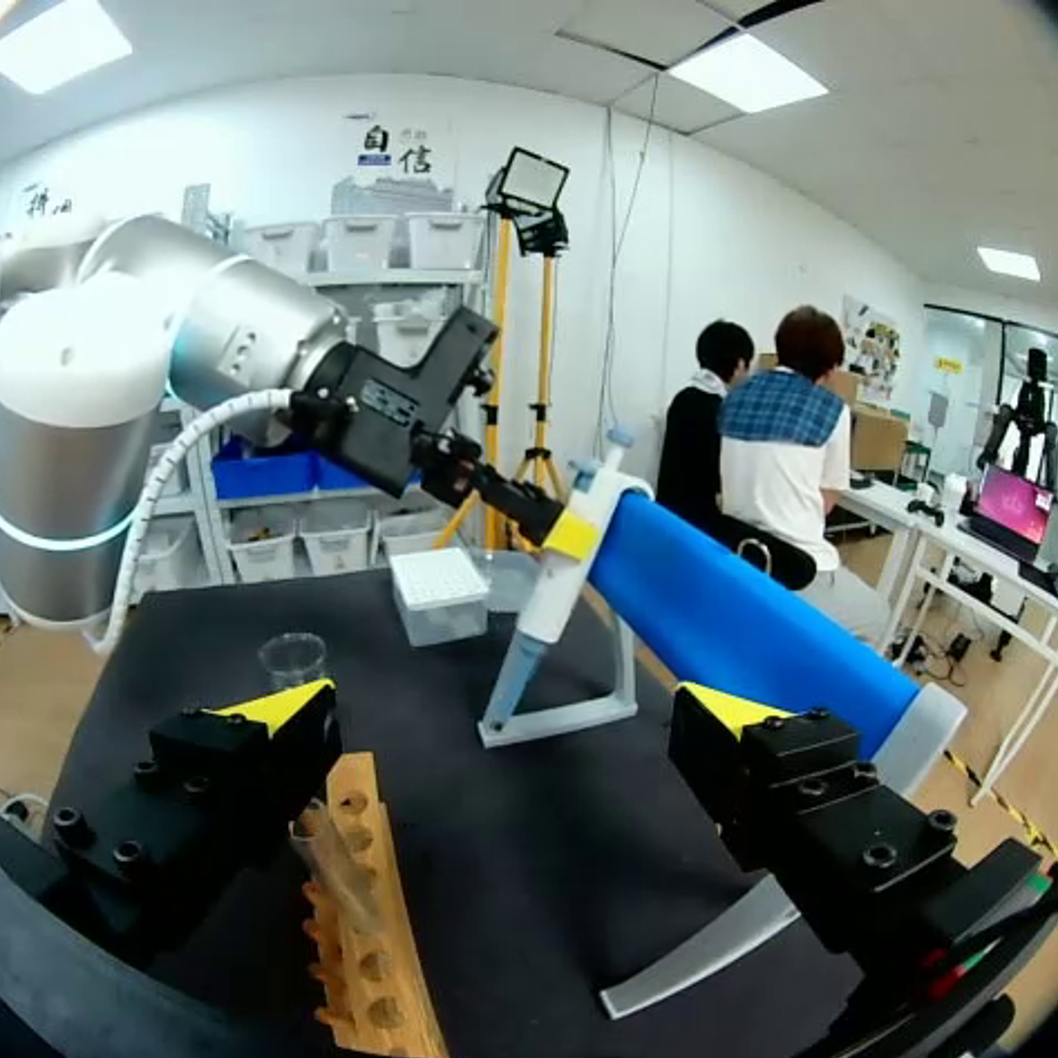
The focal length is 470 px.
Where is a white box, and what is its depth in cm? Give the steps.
Location: (441, 591)
Edges: (397, 603), (486, 588)
Size in pixels = sqrt((486 - 397)**2 + (603 - 588)**2) = 90 px
Actual size ~ 10.8 cm
Distance from the camera = focal length * actual size / size in pixels = 470 * 10.8 / 90 = 56.4 cm
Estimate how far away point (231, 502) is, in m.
1.626
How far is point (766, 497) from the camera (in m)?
1.031
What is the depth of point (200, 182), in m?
1.465
